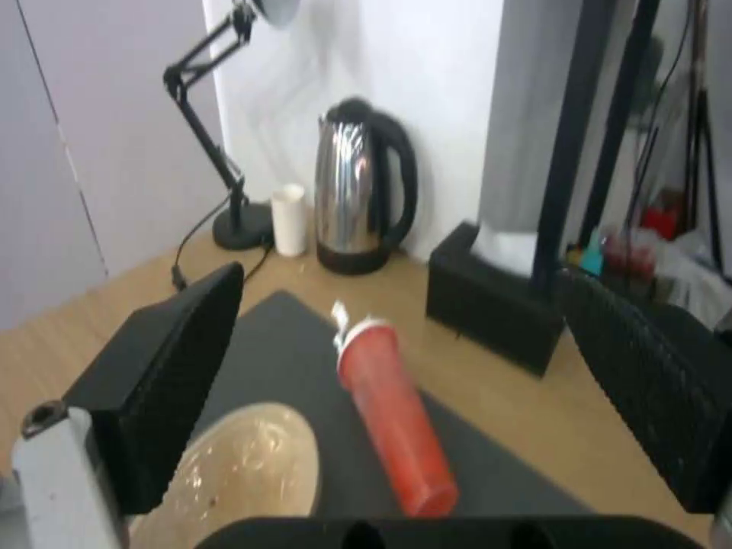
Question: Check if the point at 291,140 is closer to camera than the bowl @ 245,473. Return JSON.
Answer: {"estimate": false}

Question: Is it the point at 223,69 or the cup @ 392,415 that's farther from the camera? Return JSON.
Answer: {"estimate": "point at 223,69"}

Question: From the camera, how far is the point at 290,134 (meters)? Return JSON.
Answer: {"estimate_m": 0.951}

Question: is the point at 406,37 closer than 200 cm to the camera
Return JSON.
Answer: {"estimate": true}

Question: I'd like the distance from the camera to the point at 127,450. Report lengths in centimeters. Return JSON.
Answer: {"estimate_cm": 7.1}

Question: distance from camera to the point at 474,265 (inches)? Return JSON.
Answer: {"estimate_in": 22.5}

